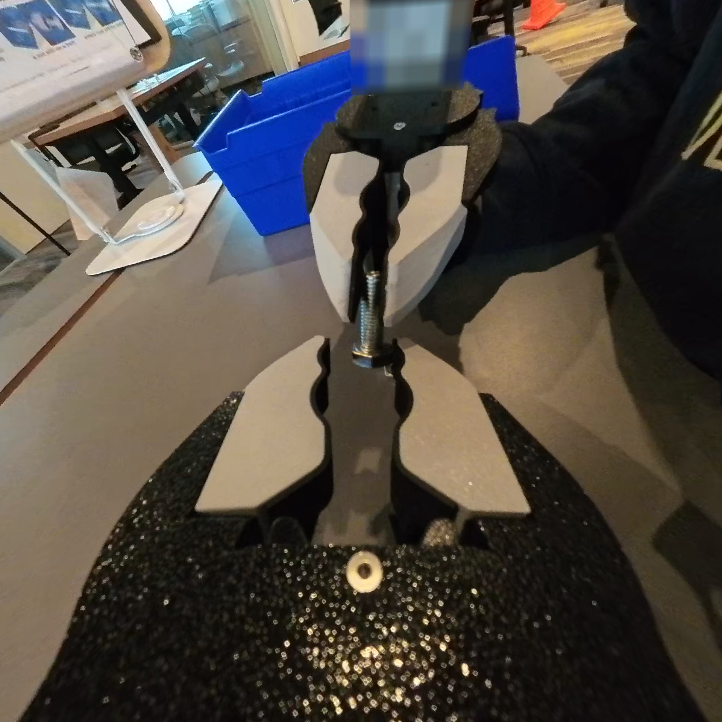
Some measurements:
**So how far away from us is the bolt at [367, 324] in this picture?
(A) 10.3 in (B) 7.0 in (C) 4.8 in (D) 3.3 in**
C

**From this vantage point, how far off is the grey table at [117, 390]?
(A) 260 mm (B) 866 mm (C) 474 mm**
A

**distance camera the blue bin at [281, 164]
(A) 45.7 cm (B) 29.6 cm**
B

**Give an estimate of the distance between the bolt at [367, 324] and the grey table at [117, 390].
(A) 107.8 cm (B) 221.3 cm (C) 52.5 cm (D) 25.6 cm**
D

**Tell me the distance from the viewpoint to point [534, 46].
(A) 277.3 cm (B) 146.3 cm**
A

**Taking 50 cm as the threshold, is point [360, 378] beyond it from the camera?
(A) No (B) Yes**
A

